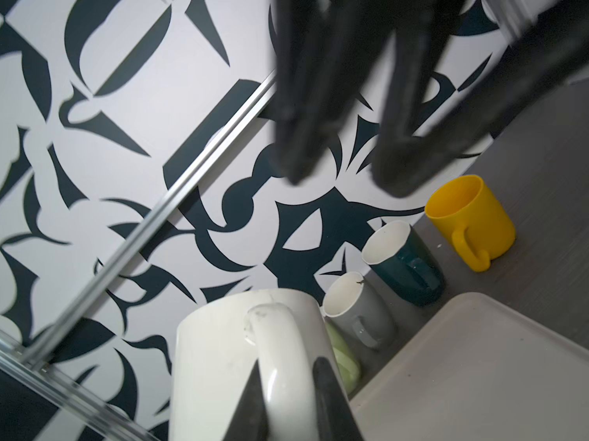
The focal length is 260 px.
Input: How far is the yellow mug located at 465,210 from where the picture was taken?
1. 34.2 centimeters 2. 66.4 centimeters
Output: 1
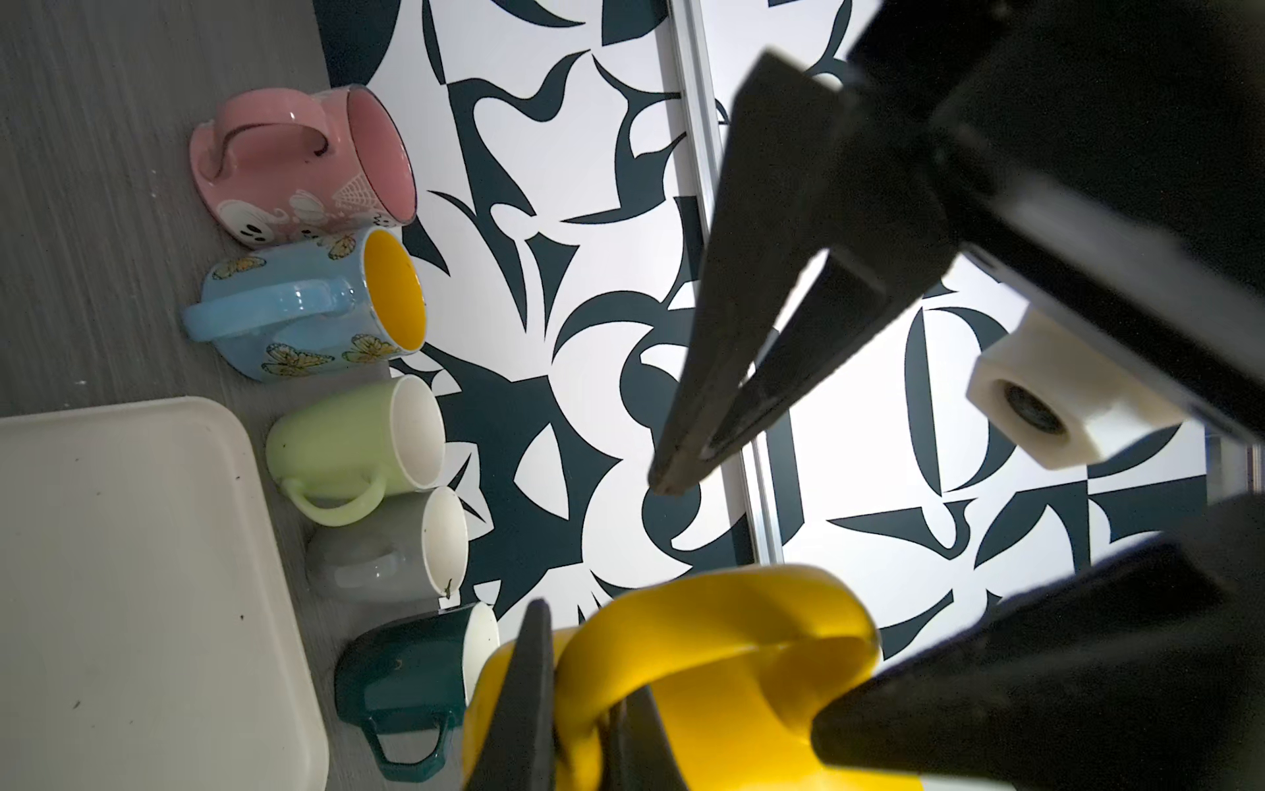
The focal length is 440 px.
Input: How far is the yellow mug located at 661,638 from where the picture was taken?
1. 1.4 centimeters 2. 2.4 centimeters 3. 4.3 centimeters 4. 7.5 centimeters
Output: 4
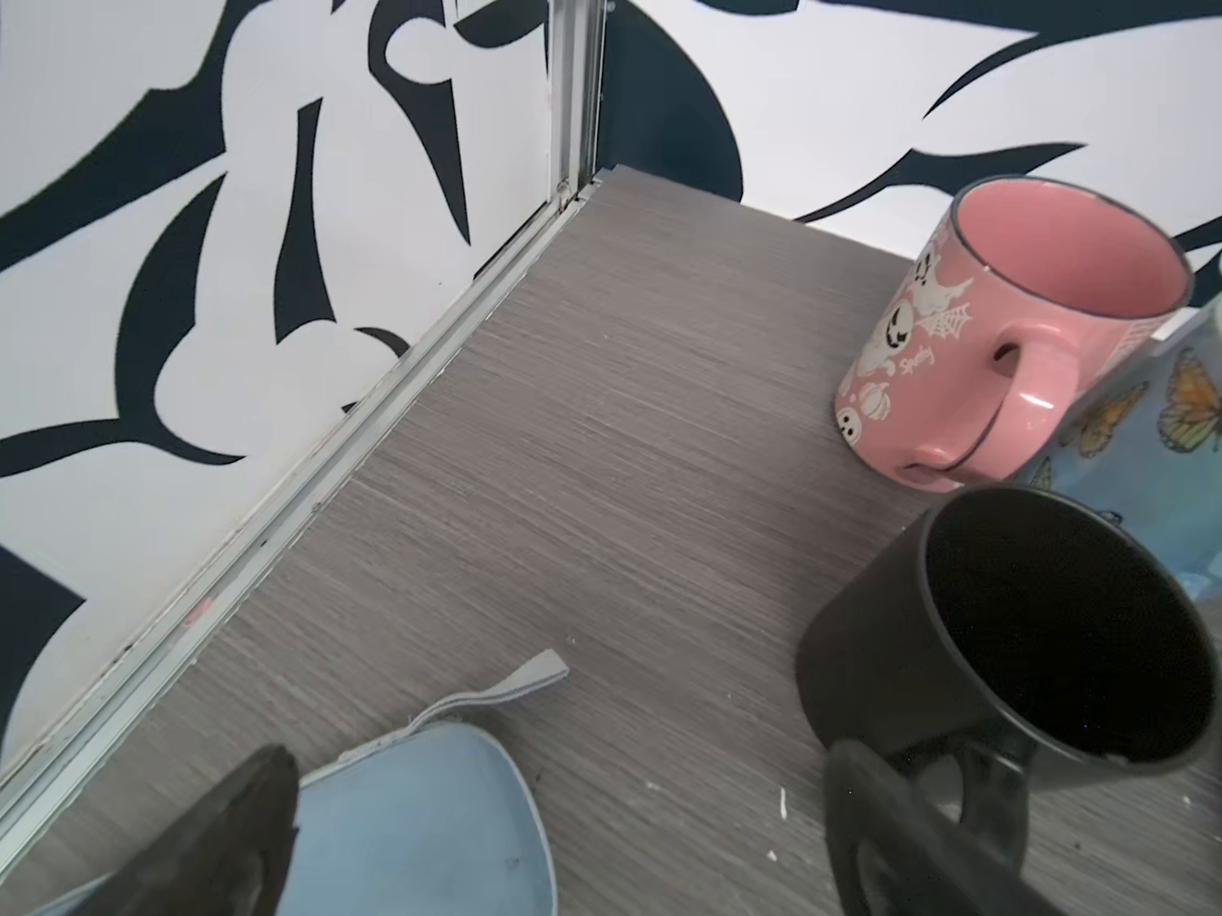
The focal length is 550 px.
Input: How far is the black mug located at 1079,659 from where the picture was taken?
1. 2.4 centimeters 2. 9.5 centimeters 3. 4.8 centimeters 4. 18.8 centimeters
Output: 4
